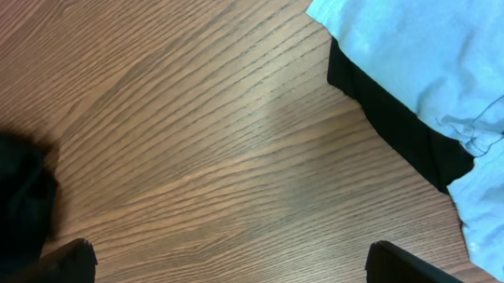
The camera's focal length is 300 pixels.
> teleop check: sideways distance from claw to the black cloth at pixel x=434, y=153? A rough figure will do. Tell me briefly.
Maybe 15 cm right.
> teleop check: sideways distance from claw to the light-blue garment at pixel x=434, y=34? A rough figure will do. Tell me briefly.
Maybe 14 cm right.
> Forward distance along the approach axis, fingertips to the black cloth at pixel x=434, y=153? A rough figure will do. Tell me briefly.
13 cm.
> Quick one: depth of the light-blue garment at pixel x=434, y=34? A rough figure will do. Tell me briefly.
I'd say 20 cm.
> My hand camera: how far up or down to the light-blue garment at pixel x=434, y=34 from my aim? A rough figure will do. Tell me briefly.
6 cm up in the tool frame.
